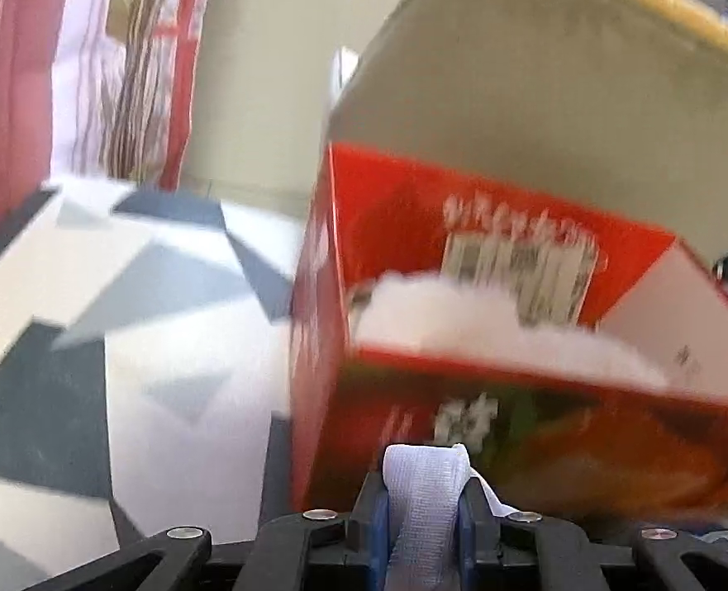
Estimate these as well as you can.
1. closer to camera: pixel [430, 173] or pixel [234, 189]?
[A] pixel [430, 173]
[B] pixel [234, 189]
[A] pixel [430, 173]
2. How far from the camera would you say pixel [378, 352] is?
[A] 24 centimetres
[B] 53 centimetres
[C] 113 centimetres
[A] 24 centimetres
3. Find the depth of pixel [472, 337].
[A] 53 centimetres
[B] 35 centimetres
[B] 35 centimetres
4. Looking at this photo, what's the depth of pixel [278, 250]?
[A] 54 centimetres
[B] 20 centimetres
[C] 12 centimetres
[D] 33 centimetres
[A] 54 centimetres
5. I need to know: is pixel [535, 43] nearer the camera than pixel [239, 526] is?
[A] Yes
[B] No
[B] No
